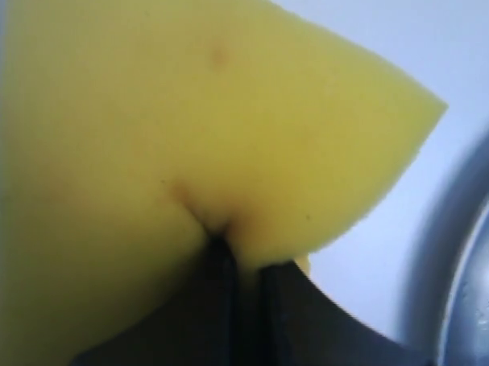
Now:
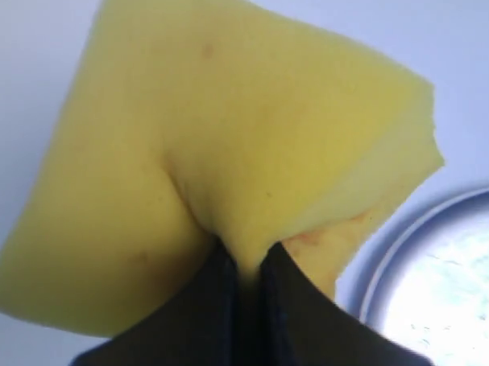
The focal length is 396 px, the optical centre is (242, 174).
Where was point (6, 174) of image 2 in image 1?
out of view
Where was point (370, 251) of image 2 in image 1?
[467, 155]
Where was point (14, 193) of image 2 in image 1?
out of view
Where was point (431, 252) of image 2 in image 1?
out of view
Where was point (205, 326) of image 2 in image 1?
on the gripper
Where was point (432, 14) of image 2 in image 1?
out of view
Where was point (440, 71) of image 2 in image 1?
out of view
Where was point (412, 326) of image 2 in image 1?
out of view
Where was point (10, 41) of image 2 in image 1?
out of view
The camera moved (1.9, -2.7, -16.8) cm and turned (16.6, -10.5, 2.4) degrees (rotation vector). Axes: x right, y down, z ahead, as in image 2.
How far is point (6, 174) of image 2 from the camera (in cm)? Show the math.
Match in image 1: out of view, so can't triangulate
Depth: about 31.7 cm
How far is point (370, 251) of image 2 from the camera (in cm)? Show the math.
Match in image 1: (467, 155)
Lens distortion: small
Without the rotation = (467, 155) rotated by (-16.6, 10.5, -2.4) degrees = (585, 265)
Shift in x = 585 - 370 = 215 px
Pixels from centre = 585 - 242 = 343 px
Depth = (focal length * move right - pixels from centre * move ahead) / shift = (396 * 1.9 - 343 * (-16.8)) / 215 = (752.4 - (-5762.4)) / 215 = 6514.8 / 215 = 30.3 cm
